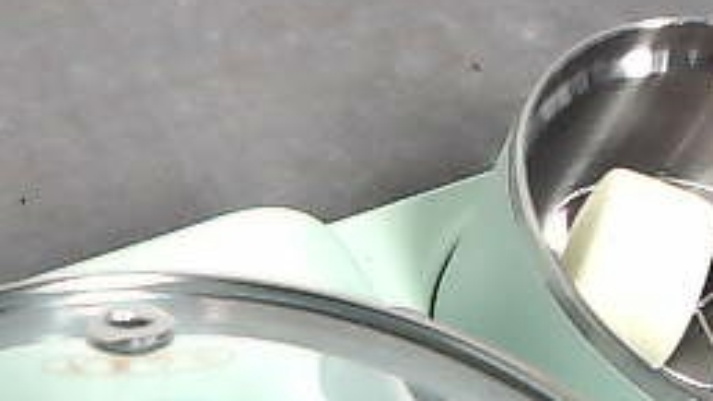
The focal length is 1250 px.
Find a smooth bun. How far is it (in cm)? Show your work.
Location: (637, 258)
Edges: (573, 221), (700, 293)
Size in the image = sqrt((700 - 573)^2 + (293 - 221)^2) = 146 px
Actual size ≈ 4.1 cm
Depth = focal length * actual size / size in the image = 1250 * 4.1 / 146 = 35.1 cm
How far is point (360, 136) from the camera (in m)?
0.543
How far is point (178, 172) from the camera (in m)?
0.517
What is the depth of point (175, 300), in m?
0.180
